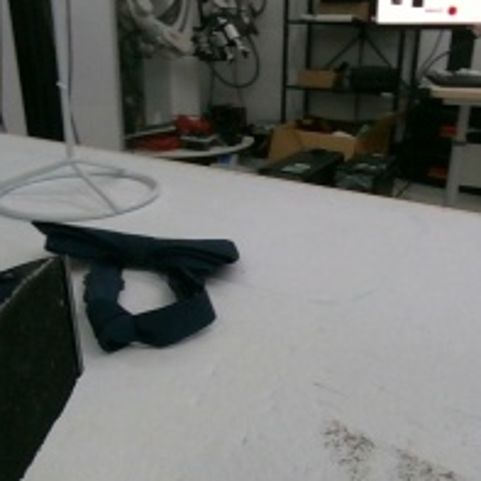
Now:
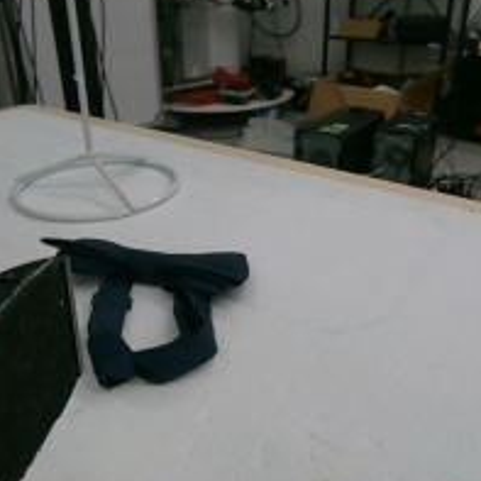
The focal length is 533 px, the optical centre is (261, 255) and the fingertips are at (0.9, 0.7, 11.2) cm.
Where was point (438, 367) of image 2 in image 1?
[429, 328]
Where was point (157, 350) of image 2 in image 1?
[157, 312]
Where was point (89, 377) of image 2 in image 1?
[89, 342]
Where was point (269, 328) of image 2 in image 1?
[263, 301]
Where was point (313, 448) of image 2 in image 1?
[319, 393]
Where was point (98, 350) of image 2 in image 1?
[97, 314]
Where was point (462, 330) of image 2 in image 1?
[448, 300]
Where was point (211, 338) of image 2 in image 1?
[208, 305]
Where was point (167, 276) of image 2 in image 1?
[159, 257]
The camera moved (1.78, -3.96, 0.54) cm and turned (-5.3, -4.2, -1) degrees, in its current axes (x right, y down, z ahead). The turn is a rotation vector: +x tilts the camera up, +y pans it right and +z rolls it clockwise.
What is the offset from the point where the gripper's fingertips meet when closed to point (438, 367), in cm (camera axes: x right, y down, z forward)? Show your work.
Same point in image 1: (429, 328)
Lens distortion: small
With the camera's turn undone = (429, 328) rotated by (5.3, 4.2, 1) degrees = (470, 283)
Disparity in y = 283 − 367 = -84 px
Pixels from centre = 283 − 255 = 28 px
Depth = (focal length × move down − pixels from centre × move ahead) ÷ disparity = (533 × (-3.96) − 28 × 0.54) ÷ (-84) = (-2110.68 − 15.12) ÷ (-84) = -2125.8 ÷ (-84) = 25.3 cm
Right of the camera = (x − centre x) × depth ÷ focal length = (438 − 261) × 25.3 ÷ 533 = 8.4 cm
Down from the camera = (y − centre y) × depth ÷ focal length = (367 − 255) × 25.3 ÷ 533 = 5.3 cm
Offset = (right, down, depth) − fingertips = (8.4, 5.3, 25.3) − (0.9, 0.7, 11.2) = (7.5, 4.6, 14.1) cm
Would closing now pinch that exact spot? no
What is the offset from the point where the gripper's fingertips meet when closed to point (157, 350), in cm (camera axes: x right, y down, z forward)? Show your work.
Same point in image 1: (157, 312)
Lens distortion: small
With the camera's turn undone = (157, 312) rotated by (5.3, 4.2, 1) degrees = (197, 261)
Disparity in y = 261 − 350 = -89 px
Pixels from centre = 261 − 255 = 6 px
Depth = (focal length × move down − pixels from centre × move ahead) ÷ disparity = (533 × (-3.96) − 6 × 0.54) ÷ (-89) = (-2110.68 − 3.24) ÷ (-89) = -2113.92 ÷ (-89) = 23.8 cm
Right of the camera = (x − centre x) × depth ÷ focal length = (157 − 261) × 23.8 ÷ 533 = -4.6 cm
Down from the camera = (y − centre y) × depth ÷ focal length = (350 − 255) × 23.8 ÷ 533 = 4.2 cm
Offset = (right, down, depth) − fingertips = (-4.6, 4.2, 23.8) − (0.9, 0.7, 11.2) = (-5.5, 3.5, 12.6) cm
Would closing now pinch that exact spot? no
